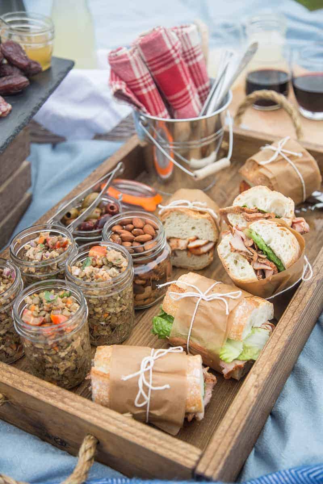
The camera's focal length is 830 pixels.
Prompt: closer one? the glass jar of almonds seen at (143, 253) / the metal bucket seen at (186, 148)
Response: glass jar of almonds

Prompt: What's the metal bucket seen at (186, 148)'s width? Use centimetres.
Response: 12.0

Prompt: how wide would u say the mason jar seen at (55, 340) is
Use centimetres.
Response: 6.7

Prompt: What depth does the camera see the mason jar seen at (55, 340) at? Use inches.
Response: 32.7

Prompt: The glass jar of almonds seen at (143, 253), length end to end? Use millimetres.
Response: 109

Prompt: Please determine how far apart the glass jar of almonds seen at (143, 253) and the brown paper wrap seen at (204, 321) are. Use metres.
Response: 0.115

